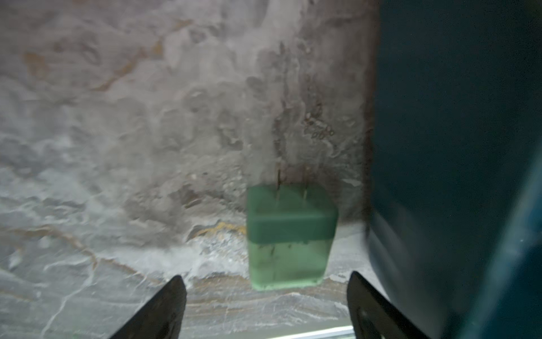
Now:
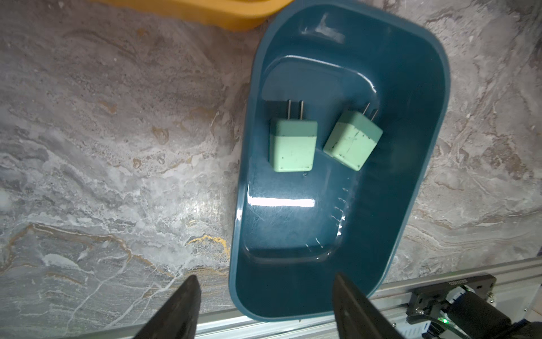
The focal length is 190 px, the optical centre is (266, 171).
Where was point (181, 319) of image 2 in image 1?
on the gripper
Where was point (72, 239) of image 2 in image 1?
out of view
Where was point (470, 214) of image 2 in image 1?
out of view
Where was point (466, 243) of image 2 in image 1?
out of view
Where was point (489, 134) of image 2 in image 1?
out of view
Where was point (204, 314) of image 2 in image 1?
[234, 335]
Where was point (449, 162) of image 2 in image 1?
out of view
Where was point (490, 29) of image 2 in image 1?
out of view
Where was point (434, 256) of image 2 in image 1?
out of view
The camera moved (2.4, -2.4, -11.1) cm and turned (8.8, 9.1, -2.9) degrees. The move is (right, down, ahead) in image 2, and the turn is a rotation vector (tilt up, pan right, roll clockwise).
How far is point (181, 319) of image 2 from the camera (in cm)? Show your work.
In image 1: it moves with the camera, so can't triangulate
Estimated depth ≈ 7.2 cm
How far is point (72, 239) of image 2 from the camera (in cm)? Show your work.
In image 1: out of view, so can't triangulate
Estimated depth ≈ 17.8 cm
